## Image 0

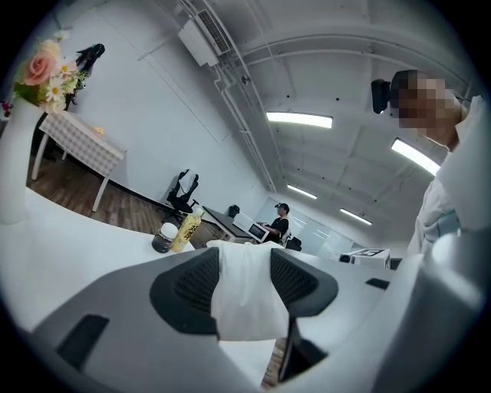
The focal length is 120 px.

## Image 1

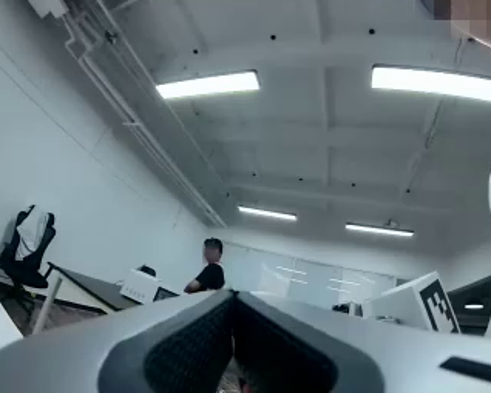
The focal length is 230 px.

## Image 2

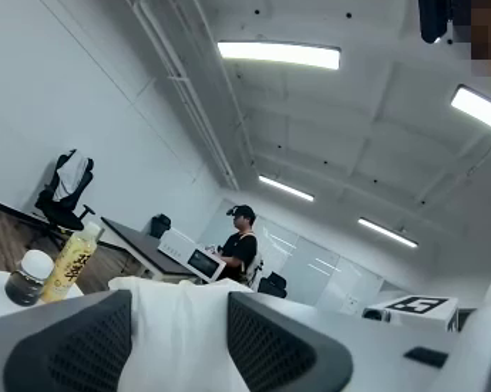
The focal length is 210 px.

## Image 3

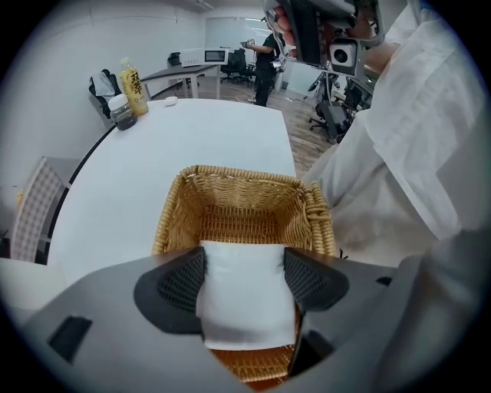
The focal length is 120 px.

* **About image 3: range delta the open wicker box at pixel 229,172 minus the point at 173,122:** -0.16 m
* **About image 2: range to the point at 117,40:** 1.92 m
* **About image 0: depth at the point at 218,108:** 2.36 m
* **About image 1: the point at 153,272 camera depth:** 4.15 m
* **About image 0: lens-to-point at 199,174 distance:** 2.72 m
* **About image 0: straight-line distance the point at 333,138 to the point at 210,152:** 3.10 m
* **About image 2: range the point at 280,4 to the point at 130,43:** 1.87 m
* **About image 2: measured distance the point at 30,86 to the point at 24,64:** 0.24 m
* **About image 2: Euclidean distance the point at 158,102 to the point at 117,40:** 1.11 m
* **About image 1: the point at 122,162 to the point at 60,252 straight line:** 1.59 m
